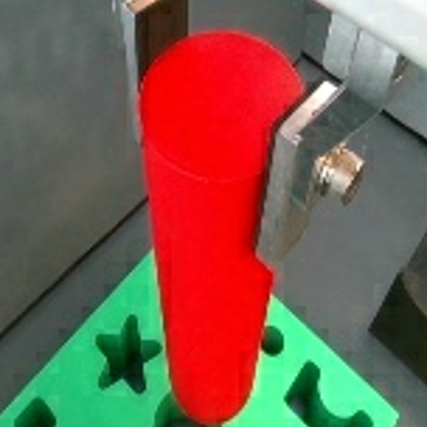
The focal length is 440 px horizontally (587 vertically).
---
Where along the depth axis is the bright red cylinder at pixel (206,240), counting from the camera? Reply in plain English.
The depth is 0.144 meters.

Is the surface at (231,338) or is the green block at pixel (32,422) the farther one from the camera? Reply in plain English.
That's the green block at pixel (32,422).

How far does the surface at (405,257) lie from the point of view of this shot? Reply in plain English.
It's roughly 0.492 meters from the lens.

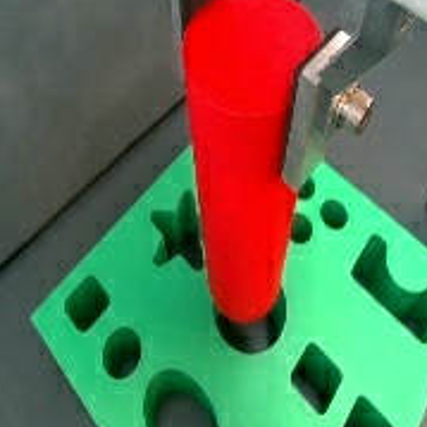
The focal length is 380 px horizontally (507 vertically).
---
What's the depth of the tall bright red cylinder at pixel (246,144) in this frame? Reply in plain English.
0.127 meters.

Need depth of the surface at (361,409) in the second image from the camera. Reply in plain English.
Close to 0.256 meters.

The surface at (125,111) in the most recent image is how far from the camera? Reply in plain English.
About 0.384 meters.

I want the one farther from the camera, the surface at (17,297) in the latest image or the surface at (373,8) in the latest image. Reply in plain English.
The surface at (17,297) in the latest image is deeper.

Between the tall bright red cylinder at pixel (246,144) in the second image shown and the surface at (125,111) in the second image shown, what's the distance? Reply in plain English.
Roughly 0.284 meters in a straight line.

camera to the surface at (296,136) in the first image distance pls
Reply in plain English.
About 0.118 meters from the camera.

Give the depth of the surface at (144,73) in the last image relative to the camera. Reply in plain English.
Its depth is about 0.392 meters.

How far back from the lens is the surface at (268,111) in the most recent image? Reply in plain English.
0.119 meters or so.

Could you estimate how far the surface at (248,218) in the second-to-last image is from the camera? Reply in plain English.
It's roughly 0.141 meters from the lens.

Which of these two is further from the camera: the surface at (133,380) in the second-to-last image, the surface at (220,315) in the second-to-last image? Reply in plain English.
The surface at (133,380) in the second-to-last image.

